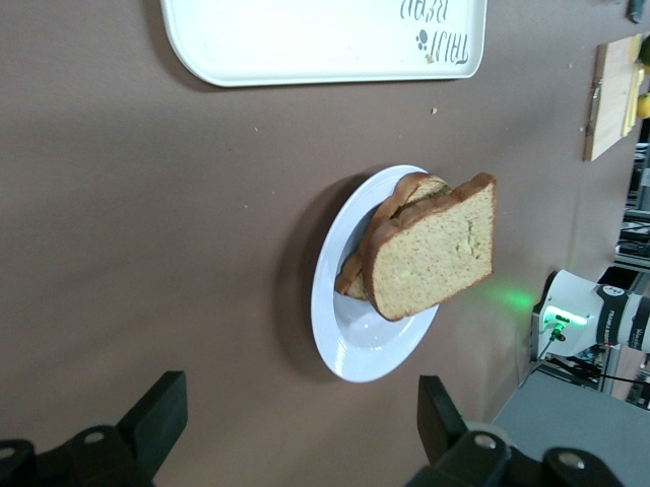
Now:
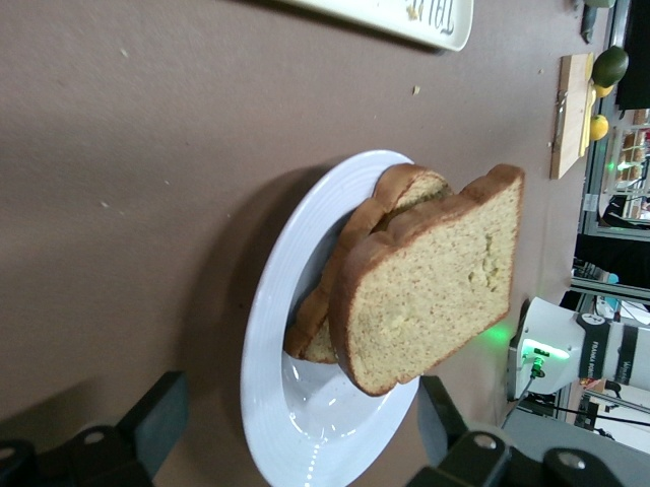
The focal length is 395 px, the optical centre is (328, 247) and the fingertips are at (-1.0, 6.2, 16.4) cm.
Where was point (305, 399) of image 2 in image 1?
[348, 322]
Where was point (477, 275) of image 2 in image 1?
[462, 247]
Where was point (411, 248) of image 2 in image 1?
[412, 229]
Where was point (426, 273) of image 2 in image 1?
[423, 244]
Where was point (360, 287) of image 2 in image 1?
[379, 252]
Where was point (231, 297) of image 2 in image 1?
[304, 257]
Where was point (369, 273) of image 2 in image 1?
[385, 243]
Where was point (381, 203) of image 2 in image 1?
[397, 199]
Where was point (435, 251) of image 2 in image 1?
[429, 231]
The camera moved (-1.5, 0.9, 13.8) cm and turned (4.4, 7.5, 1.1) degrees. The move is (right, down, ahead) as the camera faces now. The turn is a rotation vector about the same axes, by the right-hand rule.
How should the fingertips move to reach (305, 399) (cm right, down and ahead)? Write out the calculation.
Same point in image 1: (348, 322)
Lens distortion: small
Without the rotation = (348, 322) rotated by (-4.4, -7.5, -1.1) degrees = (298, 354)
Disparity in y = 354 - 399 = -45 px
Pixels from centre = 354 - 247 = 107 px
Depth = (focal length * move down - pixels from centre * move ahead) / disparity = (395 * 0.9 - 107 * 13.8) / (-45) = (355.5 - 1476.6) / (-45) = -1121.1 / (-45) = 24.9 cm
Right of the camera = (x - centre x) * depth / focal length = (305 - 328) * 24.9 / 395 = -1.4 cm
Down from the camera = (y - centre y) * depth / focal length = (399 - 247) * 24.9 / 395 = 9.6 cm
Offset = (right, down, depth) - fingertips = (-1.4, 9.6, 24.9) - (-1.0, 6.2, 16.4) = (-0.4, 3.4, 8.5) cm
Between the fingers? no
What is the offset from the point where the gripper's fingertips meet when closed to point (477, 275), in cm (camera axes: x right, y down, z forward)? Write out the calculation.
Same point in image 1: (462, 247)
Lens distortion: small
Without the rotation = (462, 247) rotated by (-4.4, -7.5, -1.1) degrees = (407, 275)
Disparity in x = 407 - 477 = -70 px
Pixels from centre = 407 - 328 = 79 px
Depth = (focal length * move right - pixels from centre * move ahead) / disparity = (395 * (-1.5) - 79 * 13.8) / (-70) = (-592.5 - 1090.2) / (-70) = -1682.7 / (-70) = 24.0 cm
Right of the camera = (x - centre x) * depth / focal length = (477 - 328) * 24.0 / 395 = 9.1 cm
Down from the camera = (y - centre y) * depth / focal length = (275 - 247) * 24.0 / 395 = 1.7 cm
Offset = (right, down, depth) - fingertips = (9.1, 1.7, 24.0) - (-1.0, 6.2, 16.4) = (10.1, -4.5, 7.6) cm
Between the fingers? no
